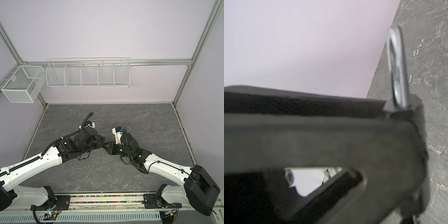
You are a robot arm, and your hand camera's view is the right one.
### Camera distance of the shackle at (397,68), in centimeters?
~7.7 centimeters

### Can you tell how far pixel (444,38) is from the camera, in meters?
~0.406 meters

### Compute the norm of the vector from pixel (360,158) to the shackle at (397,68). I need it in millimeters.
~25 millimeters

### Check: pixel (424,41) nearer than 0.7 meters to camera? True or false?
true

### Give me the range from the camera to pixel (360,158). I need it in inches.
~2.8 inches

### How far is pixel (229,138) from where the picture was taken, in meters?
~0.074 meters

